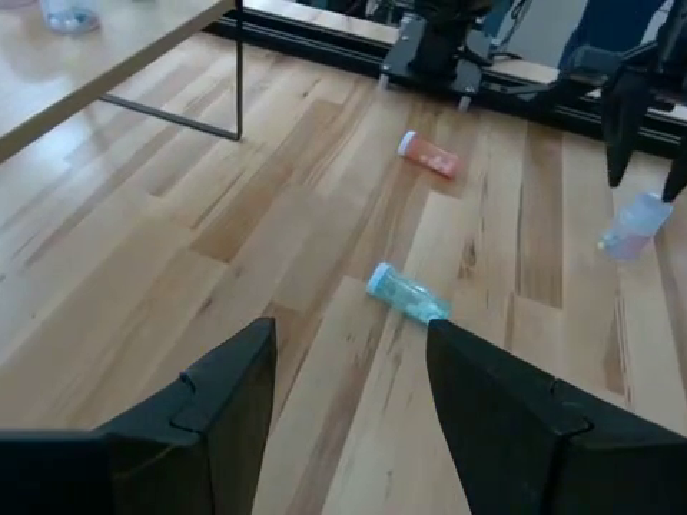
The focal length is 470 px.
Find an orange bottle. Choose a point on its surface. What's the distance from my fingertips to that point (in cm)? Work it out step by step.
Where the fingertips would meet: at (361, 342), depth ~ 11.0 cm
Orange bottle: at (415, 148), depth ~ 48.7 cm
Forward = object depth - fingertip depth = 48.7 - 11.0 = 37.7 cm
Right of the fingertips ~ 9.3 cm
Down from the fingertips ~ -13.8 cm
Total distance = sqrt(forward**2 + right**2 + down**2) = sqrt(37.7**2 + 9.3**2 + (-13.8)**2) = 41.2 cm
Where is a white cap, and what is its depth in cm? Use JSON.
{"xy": [382, 266], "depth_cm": 35.4}
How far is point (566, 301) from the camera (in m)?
0.383
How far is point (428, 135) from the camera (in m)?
0.531
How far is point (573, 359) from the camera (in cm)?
34.5
